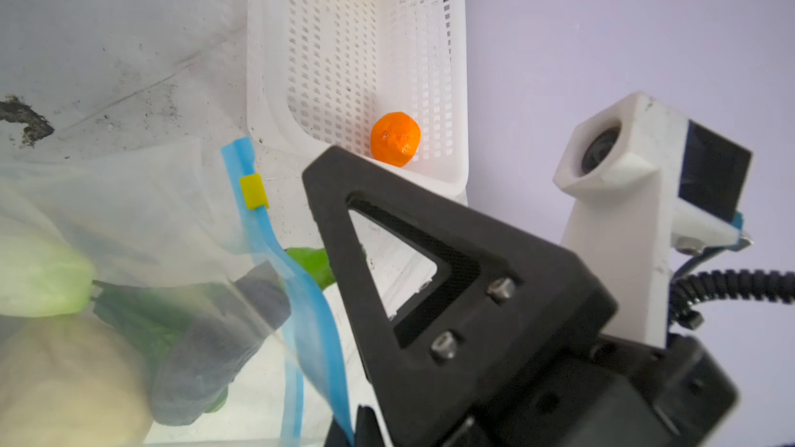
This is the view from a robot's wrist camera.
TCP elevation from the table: 20.6 cm
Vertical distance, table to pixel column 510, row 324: 24.6 cm
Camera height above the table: 27.6 cm
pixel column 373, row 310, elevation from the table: 21.6 cm
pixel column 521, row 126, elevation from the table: 8.4 cm
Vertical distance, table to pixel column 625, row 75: 23.2 cm
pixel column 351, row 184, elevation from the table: 20.7 cm
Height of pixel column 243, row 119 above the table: 0.0 cm
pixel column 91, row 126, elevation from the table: 0.0 cm
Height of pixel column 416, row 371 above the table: 22.7 cm
